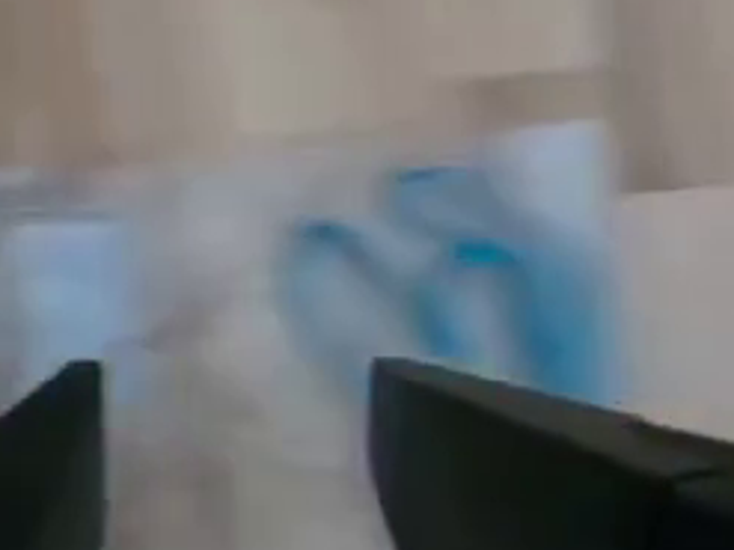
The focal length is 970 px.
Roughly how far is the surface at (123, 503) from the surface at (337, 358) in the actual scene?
5.7 cm
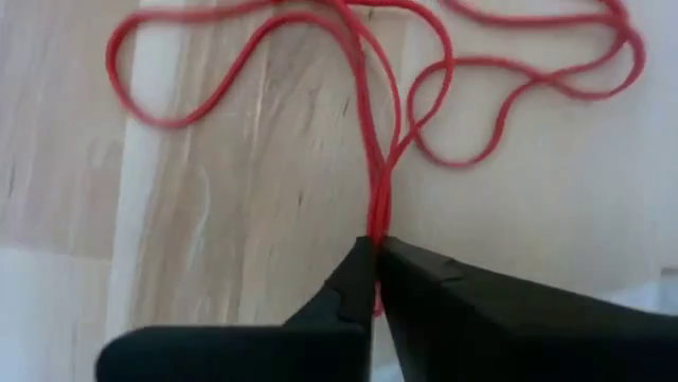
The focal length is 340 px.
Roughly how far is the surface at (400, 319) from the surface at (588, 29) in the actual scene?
10.1 cm
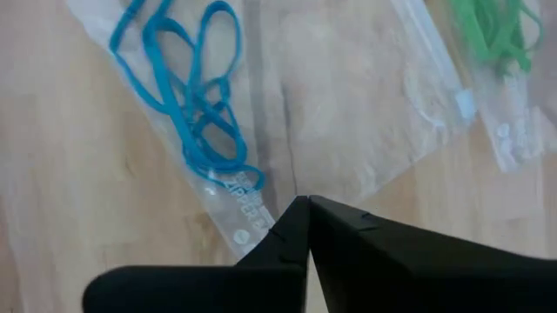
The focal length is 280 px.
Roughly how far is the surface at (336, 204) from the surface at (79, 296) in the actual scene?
13.5 cm
